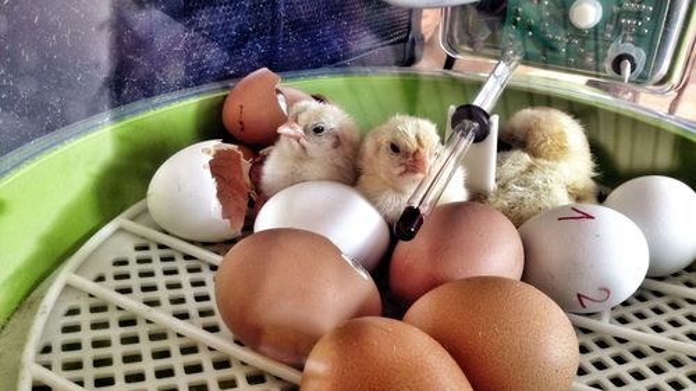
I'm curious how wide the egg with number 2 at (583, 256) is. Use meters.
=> about 0.042 meters
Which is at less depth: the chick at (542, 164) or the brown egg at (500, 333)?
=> the brown egg
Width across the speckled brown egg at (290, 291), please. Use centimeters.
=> about 4.7 centimeters
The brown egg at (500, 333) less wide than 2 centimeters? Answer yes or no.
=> no
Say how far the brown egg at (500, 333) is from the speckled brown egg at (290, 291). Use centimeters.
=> about 7.2 centimeters
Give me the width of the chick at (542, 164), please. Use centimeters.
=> about 5.0 centimeters
